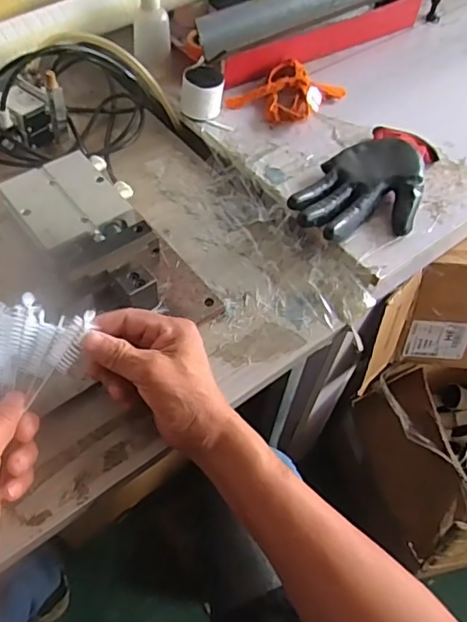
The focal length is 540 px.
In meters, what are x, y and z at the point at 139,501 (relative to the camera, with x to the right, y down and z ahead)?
(-0.189, 0.384, 1.072)

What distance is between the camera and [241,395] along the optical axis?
484 millimetres

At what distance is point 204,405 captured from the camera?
0.40 metres

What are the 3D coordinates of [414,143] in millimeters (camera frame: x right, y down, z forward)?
(215, -200, 652)

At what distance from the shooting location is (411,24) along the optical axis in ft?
2.84

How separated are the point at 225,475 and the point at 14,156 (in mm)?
476

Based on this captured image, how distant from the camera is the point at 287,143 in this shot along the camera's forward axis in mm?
672

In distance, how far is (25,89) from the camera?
62.5 cm

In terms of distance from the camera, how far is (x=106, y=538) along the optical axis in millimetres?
1054

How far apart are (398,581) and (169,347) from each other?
22.9 cm

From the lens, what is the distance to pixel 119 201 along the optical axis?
557 mm

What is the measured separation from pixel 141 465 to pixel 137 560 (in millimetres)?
726

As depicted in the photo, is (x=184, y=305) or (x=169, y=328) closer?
(x=169, y=328)

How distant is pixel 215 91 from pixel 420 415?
0.62m

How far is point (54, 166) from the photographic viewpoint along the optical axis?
1.903 ft

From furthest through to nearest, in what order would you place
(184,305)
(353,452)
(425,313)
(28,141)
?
(353,452) > (425,313) > (28,141) > (184,305)

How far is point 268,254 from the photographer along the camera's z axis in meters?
0.58

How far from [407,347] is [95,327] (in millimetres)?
583

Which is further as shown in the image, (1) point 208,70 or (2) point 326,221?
(1) point 208,70

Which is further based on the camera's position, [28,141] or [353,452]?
[353,452]

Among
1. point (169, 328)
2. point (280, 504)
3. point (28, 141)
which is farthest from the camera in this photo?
point (28, 141)

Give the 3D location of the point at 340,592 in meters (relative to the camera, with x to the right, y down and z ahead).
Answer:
(0.070, 0.186, 0.353)

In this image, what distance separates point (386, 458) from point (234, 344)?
566 millimetres
